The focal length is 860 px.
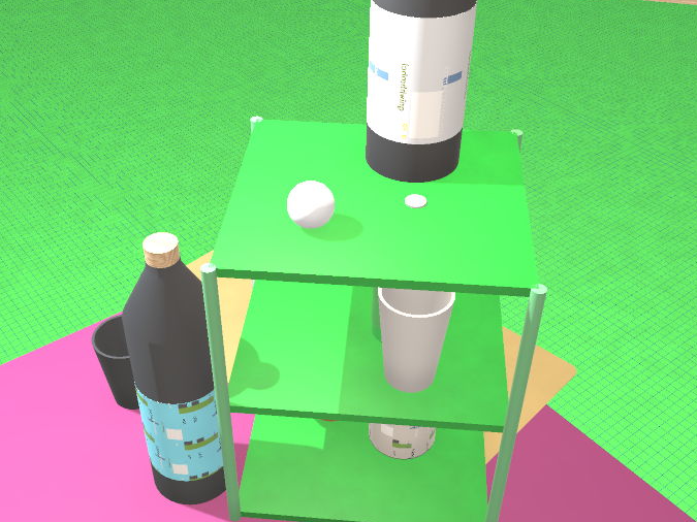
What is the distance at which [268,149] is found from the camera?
82.6 centimetres

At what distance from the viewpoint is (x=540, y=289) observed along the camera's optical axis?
0.670 m

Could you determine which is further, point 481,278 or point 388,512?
point 388,512

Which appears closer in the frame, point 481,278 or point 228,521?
point 481,278

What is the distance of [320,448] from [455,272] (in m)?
0.350

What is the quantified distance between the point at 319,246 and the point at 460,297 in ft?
0.815

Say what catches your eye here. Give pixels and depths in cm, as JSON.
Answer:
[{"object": "cup", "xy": [413, 334], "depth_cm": 74.3}, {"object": "ball", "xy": [311, 204], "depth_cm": 69.9}, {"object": "bottle", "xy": [175, 374], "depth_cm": 77.9}]

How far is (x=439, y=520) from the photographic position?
0.879m

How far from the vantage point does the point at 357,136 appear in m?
0.847

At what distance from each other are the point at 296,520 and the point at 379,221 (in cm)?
34.4

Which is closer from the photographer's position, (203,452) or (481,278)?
(481,278)

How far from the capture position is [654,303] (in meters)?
2.481

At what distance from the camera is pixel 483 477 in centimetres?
92.3

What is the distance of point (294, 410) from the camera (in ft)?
2.559

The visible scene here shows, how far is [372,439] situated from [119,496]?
0.906 feet

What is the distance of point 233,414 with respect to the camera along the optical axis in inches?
39.27

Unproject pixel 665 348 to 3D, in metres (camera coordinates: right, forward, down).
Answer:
(0.851, 2.339, 0.234)

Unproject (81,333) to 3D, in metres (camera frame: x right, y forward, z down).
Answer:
(-0.342, 1.098, 0.093)
